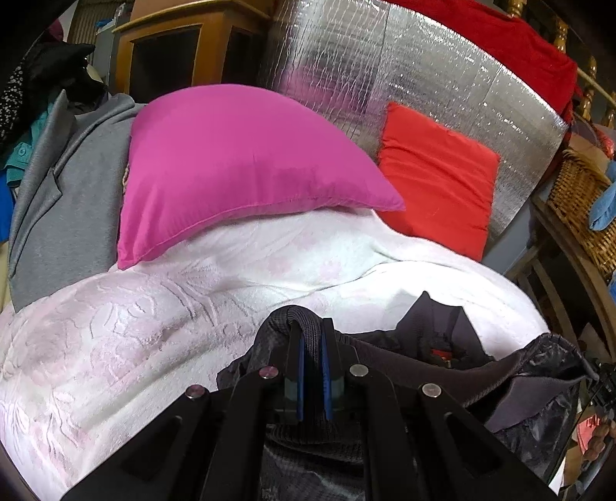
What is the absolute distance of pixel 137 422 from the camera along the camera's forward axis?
0.148 meters

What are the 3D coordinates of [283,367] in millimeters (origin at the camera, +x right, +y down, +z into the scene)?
(-9, 40, 85)

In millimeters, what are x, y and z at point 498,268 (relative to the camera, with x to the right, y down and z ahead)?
(904, 26, 852)

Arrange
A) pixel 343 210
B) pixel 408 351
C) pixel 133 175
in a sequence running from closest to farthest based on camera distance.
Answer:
pixel 133 175
pixel 408 351
pixel 343 210

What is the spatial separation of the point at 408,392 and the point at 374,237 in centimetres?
35.4

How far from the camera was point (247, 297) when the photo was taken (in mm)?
306

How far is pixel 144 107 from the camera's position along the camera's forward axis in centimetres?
25.6

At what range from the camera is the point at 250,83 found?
0.572 m

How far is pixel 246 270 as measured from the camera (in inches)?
13.06

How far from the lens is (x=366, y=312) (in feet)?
1.081

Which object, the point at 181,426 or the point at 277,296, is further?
the point at 277,296

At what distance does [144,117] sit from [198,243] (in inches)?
8.59

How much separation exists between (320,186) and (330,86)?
0.530 metres

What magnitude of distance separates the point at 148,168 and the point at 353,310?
1.041ft

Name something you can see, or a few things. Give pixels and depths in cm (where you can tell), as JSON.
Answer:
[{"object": "bed", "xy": [115, 347], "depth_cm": 19.6}, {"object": "red cushion", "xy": [439, 177], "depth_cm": 53.3}, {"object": "pink pillow", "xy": [239, 165], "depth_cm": 21.8}, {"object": "silver foil sheet", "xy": [404, 69]}, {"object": "wicker basket", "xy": [578, 208]}, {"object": "dark jacket", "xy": [442, 358], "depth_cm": 26.9}]

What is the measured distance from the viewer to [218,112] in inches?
9.04

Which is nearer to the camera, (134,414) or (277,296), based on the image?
(134,414)

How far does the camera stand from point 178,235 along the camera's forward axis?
21.9 cm
